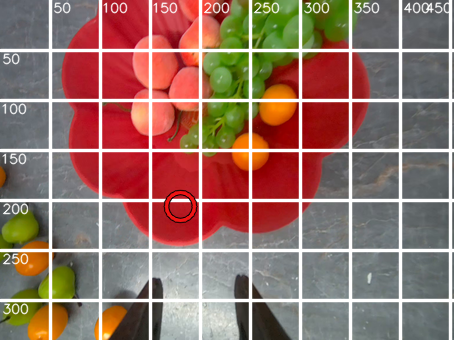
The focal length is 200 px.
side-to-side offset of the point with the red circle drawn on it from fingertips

left by 0.7in

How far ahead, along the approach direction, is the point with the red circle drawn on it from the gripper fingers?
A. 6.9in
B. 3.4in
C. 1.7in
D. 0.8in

B.

